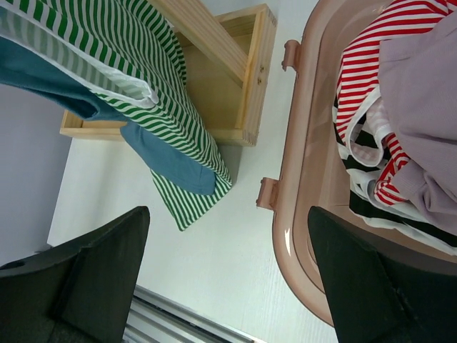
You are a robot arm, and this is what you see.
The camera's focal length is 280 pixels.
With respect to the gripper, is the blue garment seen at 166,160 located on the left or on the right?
left
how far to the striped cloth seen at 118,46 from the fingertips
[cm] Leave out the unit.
22.7
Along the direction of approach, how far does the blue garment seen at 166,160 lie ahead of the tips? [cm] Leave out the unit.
29.9
